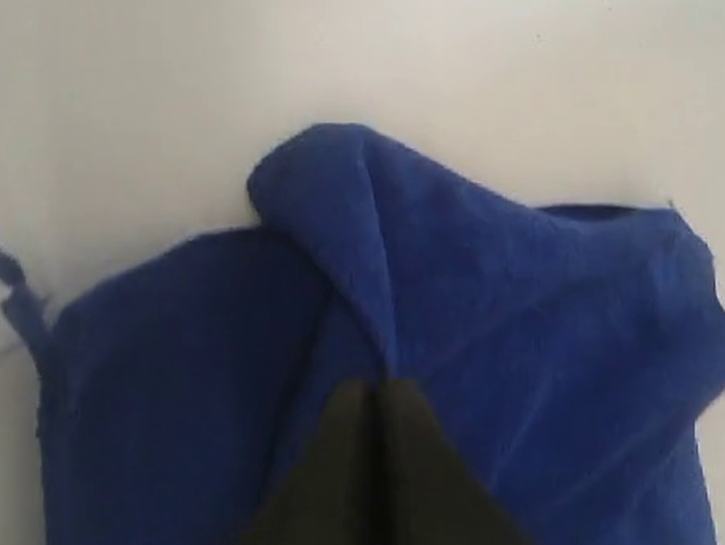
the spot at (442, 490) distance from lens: 8.6 cm
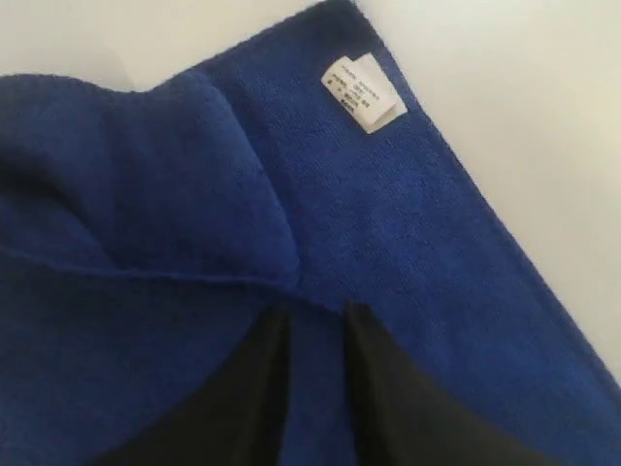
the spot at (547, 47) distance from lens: 17.1 cm
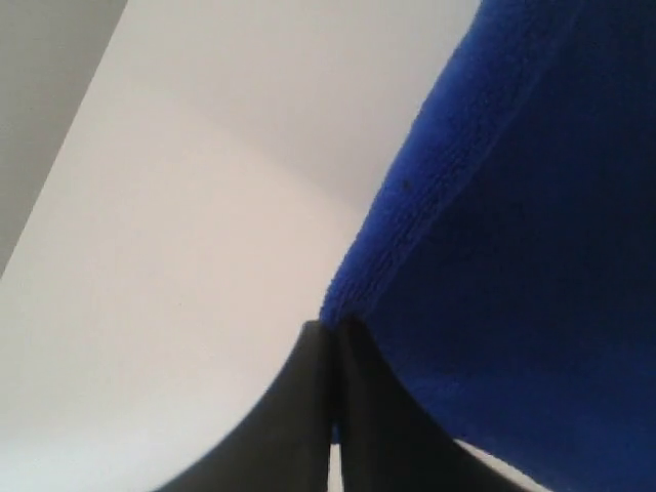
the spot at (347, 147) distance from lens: 25.1 cm
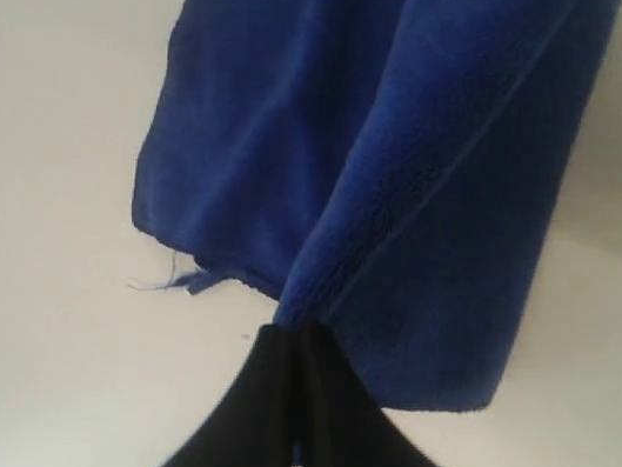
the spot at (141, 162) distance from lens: 31.9 cm
